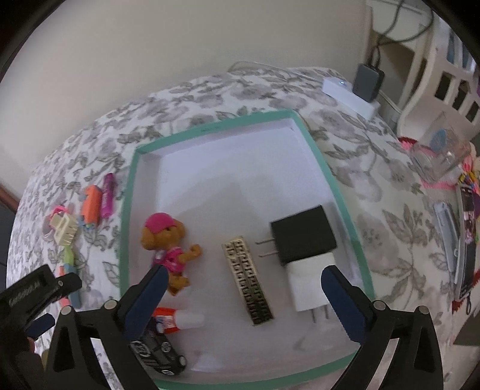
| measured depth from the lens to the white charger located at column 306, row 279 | 13cm |
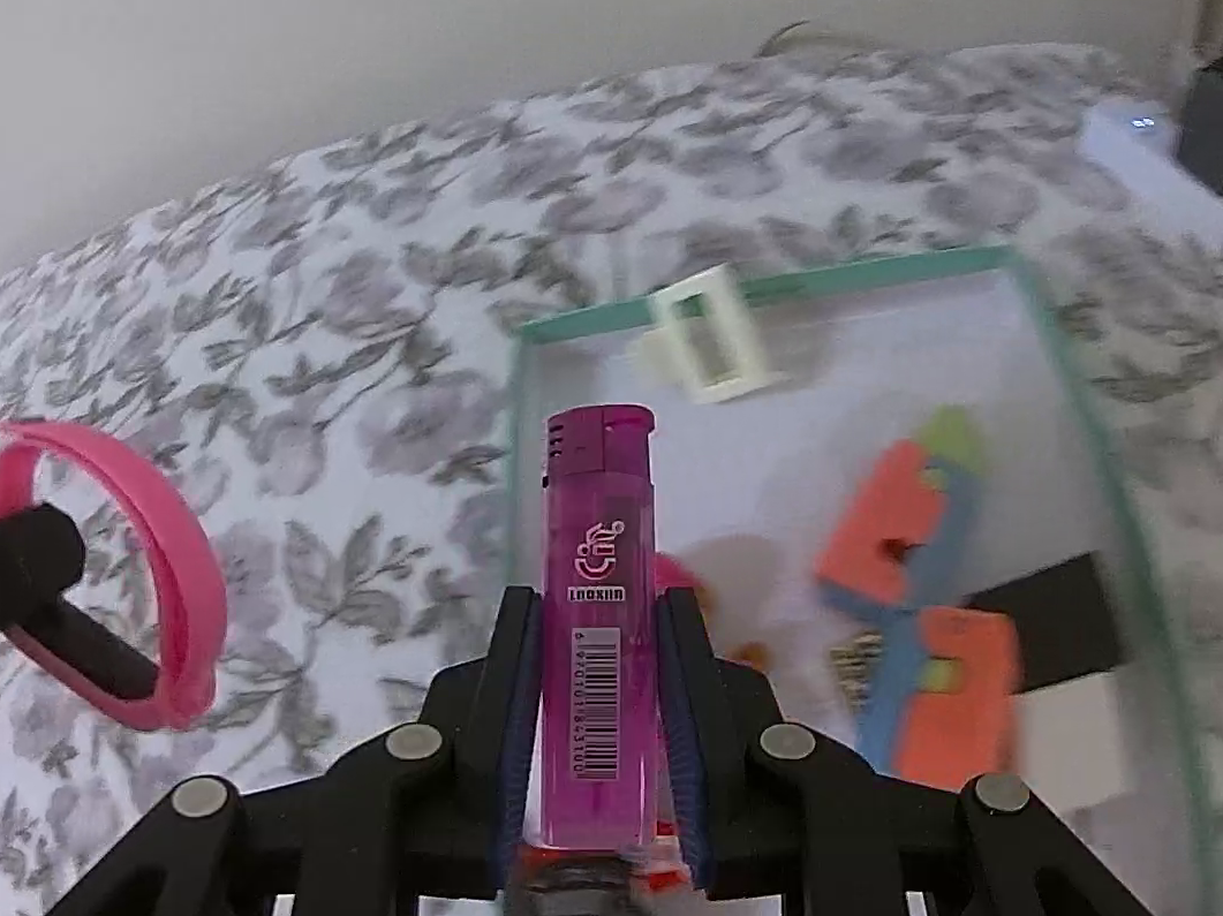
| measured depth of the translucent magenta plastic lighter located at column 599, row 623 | 12cm |
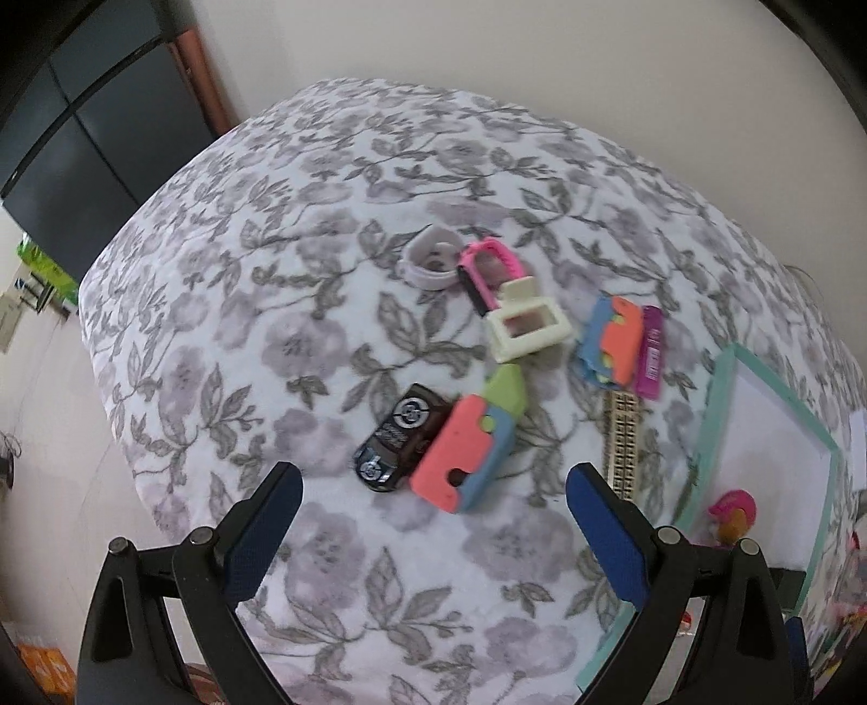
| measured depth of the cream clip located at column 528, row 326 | 21cm |
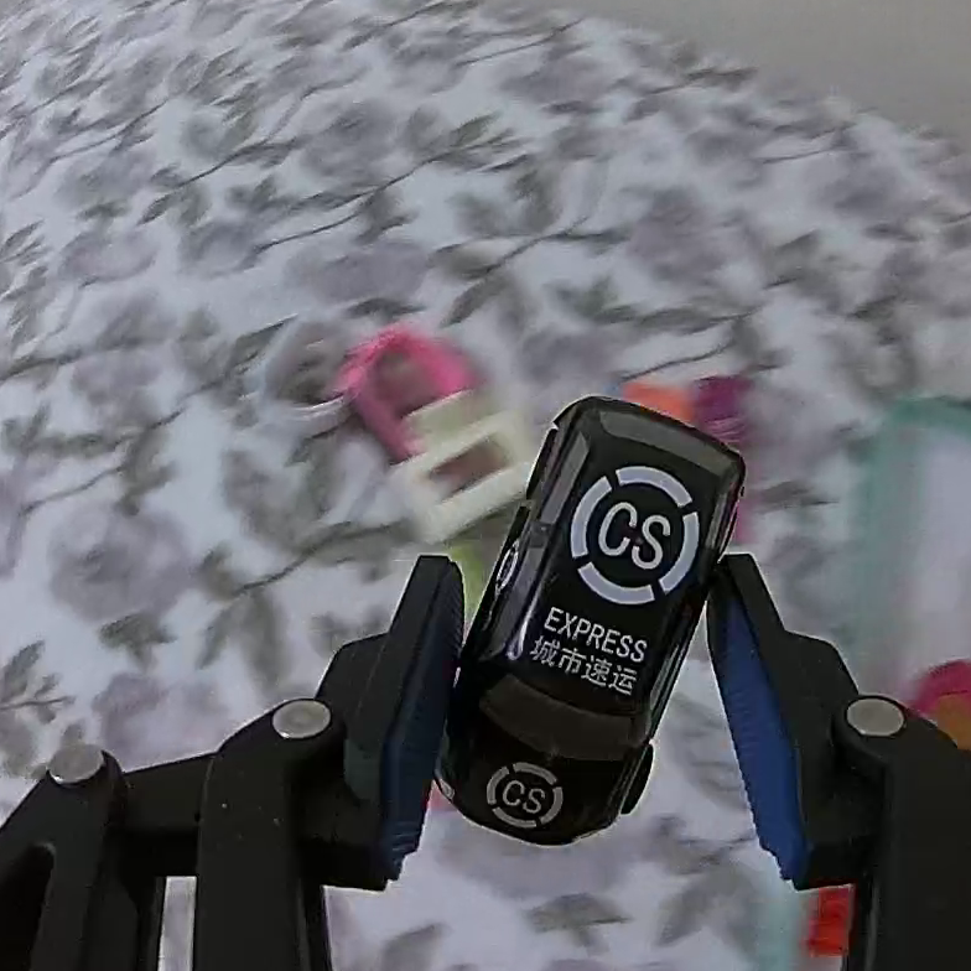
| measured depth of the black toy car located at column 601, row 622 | 10cm |
